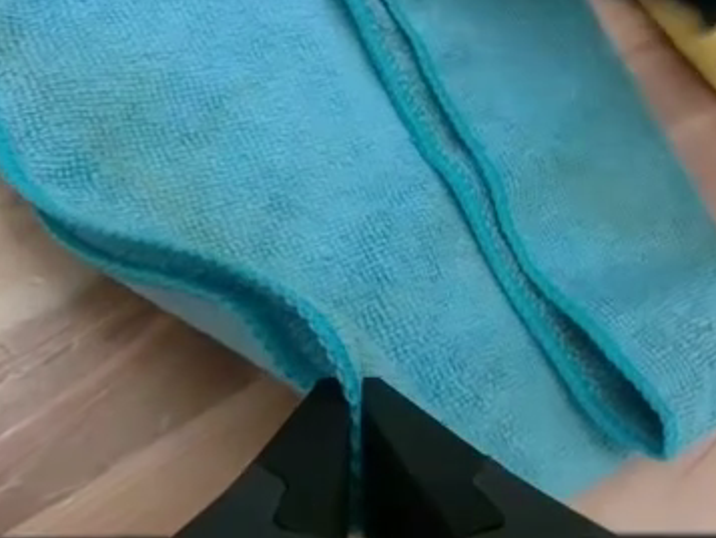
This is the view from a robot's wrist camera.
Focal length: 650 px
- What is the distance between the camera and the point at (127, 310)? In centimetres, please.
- Roughly 14 cm from the viewpoint.
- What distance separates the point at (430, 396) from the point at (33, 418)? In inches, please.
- ~4 in
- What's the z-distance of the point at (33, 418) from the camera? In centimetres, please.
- Somewhere near 12 cm.
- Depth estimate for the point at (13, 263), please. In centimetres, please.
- The point at (13, 263) sits about 13 cm away.
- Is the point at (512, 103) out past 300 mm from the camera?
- nope
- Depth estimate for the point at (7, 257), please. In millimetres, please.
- Close to 131 mm.
